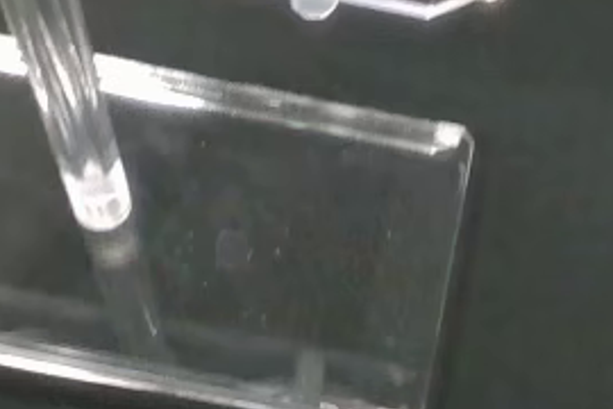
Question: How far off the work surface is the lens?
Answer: It's 14.2 inches up.

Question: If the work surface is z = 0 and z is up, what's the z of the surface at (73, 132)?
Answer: It's 2.1 inches up.

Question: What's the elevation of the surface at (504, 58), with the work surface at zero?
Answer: Its height is 0.0 inches.

